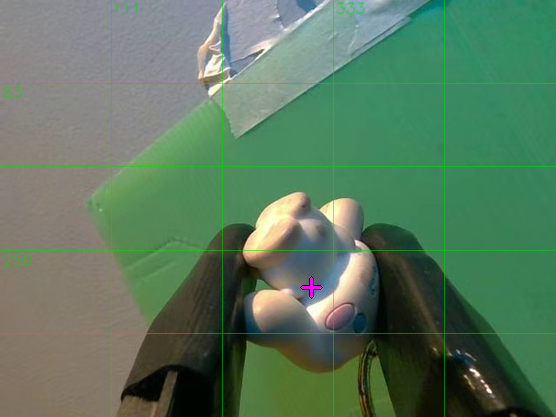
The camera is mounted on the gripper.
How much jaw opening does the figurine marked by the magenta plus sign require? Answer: 2.5 centimetres
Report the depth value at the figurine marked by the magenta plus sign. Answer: 7.6 centimetres
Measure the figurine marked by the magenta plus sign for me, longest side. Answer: 3.8 centimetres
